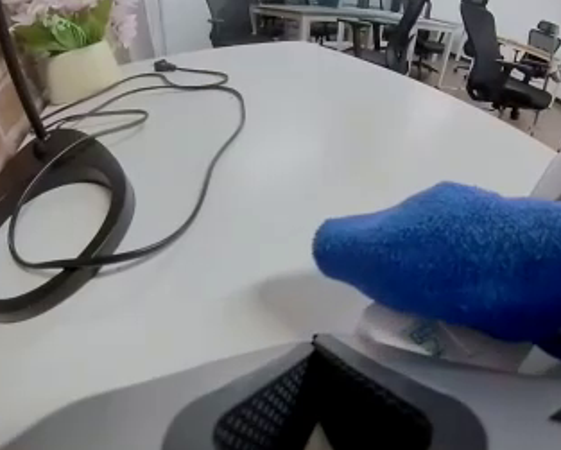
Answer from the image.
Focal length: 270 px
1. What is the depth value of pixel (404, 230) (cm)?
8 centimetres.
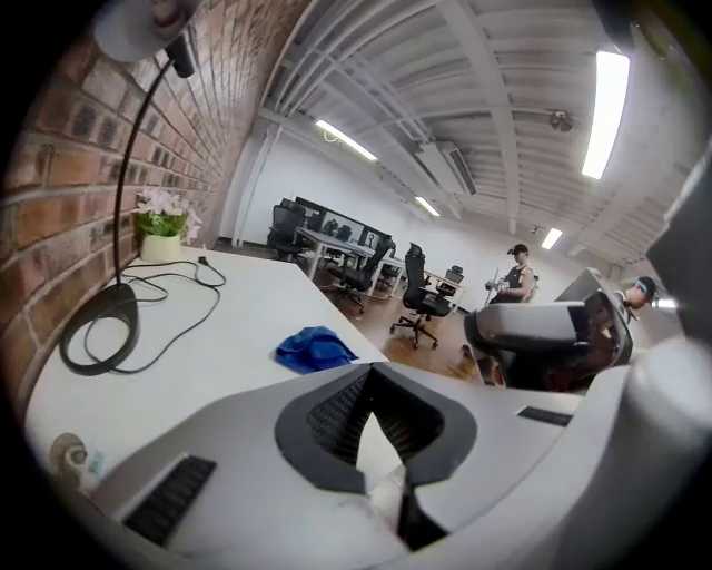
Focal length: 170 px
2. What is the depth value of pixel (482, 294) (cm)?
400 centimetres.
